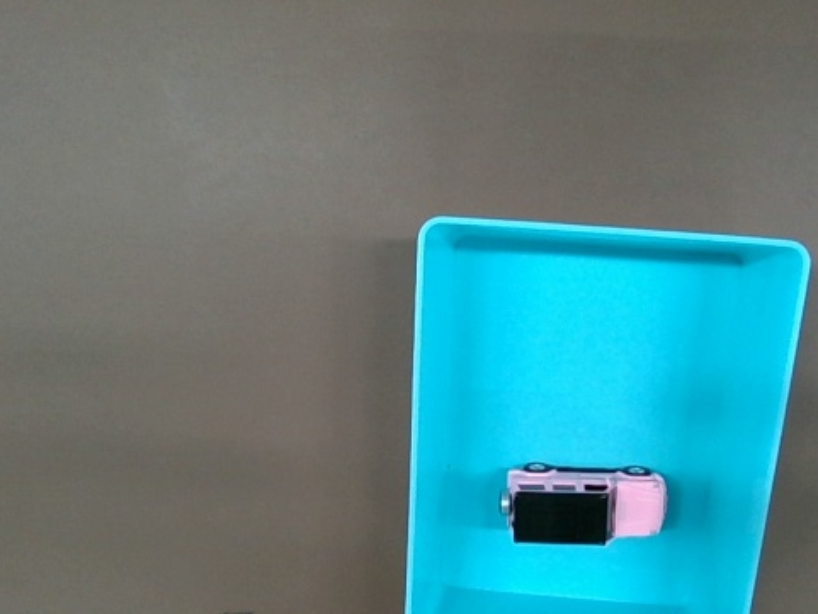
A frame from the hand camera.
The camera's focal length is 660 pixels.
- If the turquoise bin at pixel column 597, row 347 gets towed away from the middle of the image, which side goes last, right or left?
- left
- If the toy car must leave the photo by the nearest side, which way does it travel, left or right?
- right
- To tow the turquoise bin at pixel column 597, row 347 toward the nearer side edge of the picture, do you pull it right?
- yes
